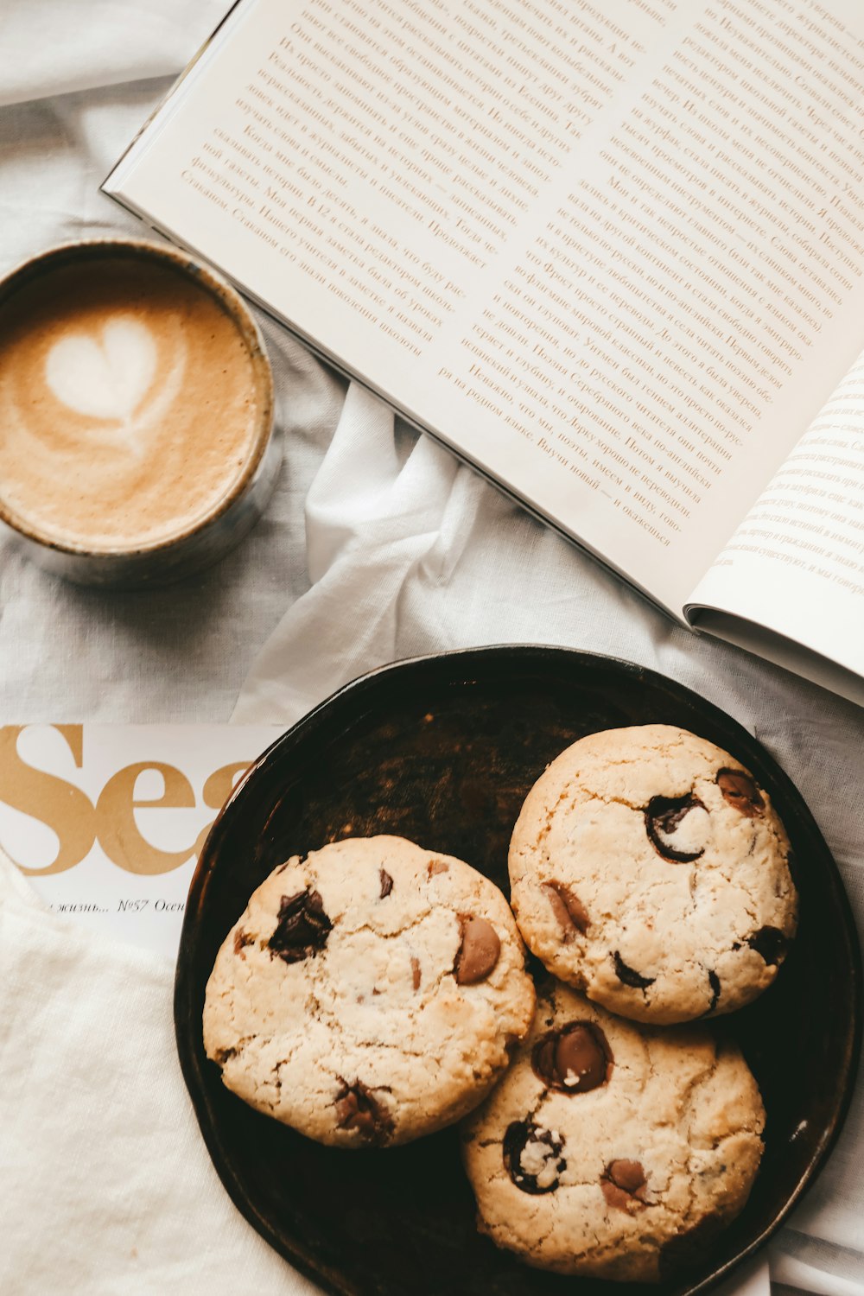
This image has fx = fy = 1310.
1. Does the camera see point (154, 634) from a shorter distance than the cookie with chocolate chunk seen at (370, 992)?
No
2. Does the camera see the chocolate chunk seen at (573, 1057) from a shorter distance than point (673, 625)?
Yes
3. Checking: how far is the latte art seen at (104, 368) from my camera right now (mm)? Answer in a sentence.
Relative to the camera, the latte art seen at (104, 368) sits at a depth of 352 millimetres.
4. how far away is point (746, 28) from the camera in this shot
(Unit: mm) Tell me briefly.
The z-distance from the camera to point (746, 28) is 376 millimetres.
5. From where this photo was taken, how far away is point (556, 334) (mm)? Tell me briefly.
The camera sees point (556, 334) at a depth of 379 millimetres.
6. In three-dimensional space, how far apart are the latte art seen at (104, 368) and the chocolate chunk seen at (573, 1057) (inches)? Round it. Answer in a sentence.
The 3D distance between the latte art seen at (104, 368) and the chocolate chunk seen at (573, 1057) comes to 9 inches.
